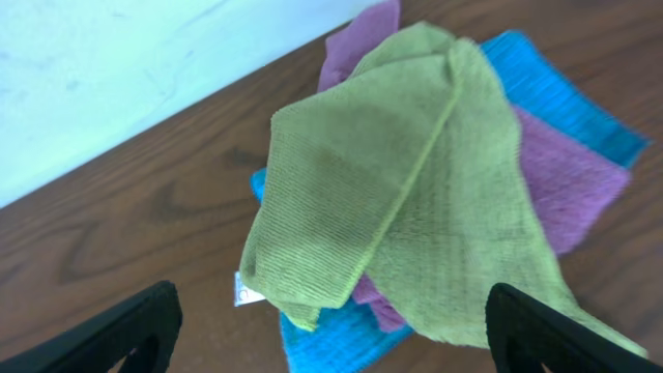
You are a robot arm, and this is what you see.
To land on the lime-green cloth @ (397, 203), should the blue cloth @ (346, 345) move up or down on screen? up
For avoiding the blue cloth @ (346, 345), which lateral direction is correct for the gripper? left
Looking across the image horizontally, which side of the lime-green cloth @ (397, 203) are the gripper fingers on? left
